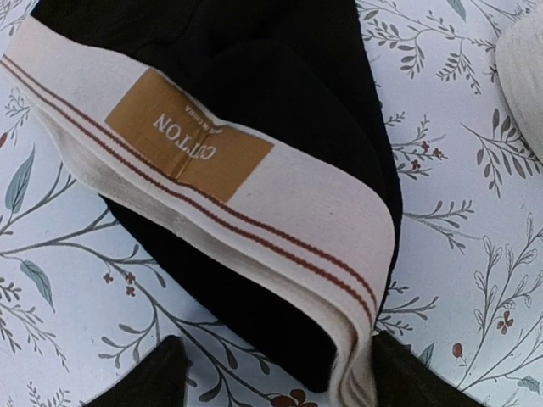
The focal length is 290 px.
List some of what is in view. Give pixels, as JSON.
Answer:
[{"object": "cream band", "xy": [280, 212]}]

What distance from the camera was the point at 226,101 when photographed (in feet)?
0.307

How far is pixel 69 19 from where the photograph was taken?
0.102 metres

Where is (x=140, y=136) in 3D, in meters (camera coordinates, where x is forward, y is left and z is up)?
(0.081, 0.041, 0.020)

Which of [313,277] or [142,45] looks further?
[142,45]

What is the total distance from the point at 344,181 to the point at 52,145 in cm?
12.2

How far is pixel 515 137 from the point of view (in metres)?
0.114

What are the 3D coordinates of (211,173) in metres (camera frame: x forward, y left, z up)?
(0.085, 0.018, 0.008)

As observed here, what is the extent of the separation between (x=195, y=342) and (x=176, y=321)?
10 millimetres

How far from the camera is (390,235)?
0.081 metres

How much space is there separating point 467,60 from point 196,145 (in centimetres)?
14.4

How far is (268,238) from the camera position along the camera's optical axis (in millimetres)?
78

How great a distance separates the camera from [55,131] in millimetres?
91

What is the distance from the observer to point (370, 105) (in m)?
0.107

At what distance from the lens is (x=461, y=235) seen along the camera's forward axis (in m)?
0.106

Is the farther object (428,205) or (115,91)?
(428,205)

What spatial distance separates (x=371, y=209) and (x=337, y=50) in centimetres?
7.3
